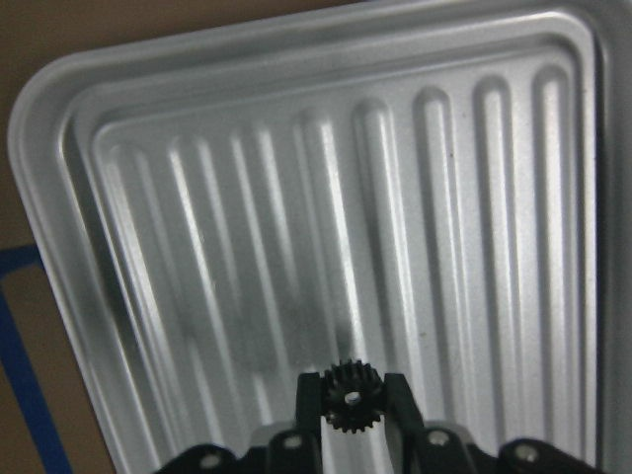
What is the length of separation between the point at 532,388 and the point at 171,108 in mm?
170

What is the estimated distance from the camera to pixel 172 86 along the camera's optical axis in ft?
0.47

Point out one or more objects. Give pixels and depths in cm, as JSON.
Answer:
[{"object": "tray", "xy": [39, 197], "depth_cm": 14.0}]

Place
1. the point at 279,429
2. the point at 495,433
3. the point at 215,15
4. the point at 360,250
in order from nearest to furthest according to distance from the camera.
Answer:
the point at 279,429 → the point at 215,15 → the point at 360,250 → the point at 495,433

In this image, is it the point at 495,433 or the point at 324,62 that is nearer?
the point at 324,62

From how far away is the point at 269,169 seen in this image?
153 millimetres

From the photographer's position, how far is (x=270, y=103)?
147 mm

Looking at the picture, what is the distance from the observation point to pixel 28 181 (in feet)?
0.45

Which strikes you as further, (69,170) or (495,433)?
(495,433)

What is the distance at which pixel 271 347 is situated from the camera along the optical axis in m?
0.17

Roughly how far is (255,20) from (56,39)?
0.199 ft

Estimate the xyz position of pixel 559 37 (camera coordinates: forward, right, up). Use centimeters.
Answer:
(14.9, 7.9, 6.5)

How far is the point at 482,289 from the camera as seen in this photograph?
17.0 centimetres

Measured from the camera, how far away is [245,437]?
0.18 meters

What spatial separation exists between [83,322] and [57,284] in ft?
0.05

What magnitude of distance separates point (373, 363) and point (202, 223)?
82 mm

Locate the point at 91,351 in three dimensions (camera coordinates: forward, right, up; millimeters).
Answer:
(154, -76, -38)

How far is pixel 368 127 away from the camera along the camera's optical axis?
5.97 inches
